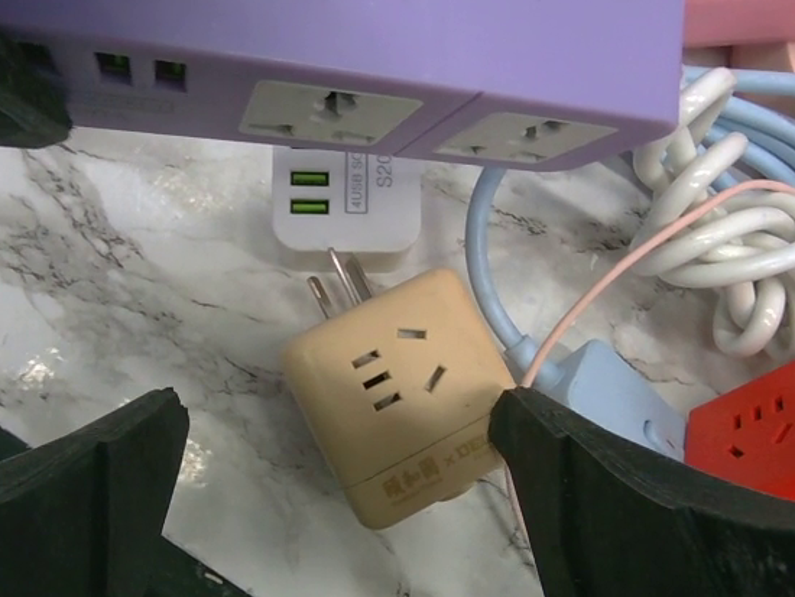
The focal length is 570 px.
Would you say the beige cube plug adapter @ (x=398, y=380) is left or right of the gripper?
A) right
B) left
A
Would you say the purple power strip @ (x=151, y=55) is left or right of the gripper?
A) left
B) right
A
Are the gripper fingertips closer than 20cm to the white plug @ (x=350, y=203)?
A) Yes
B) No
A
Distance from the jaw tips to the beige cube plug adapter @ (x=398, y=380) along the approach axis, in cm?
0.7cm.
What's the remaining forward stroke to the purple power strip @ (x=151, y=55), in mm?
14mm.
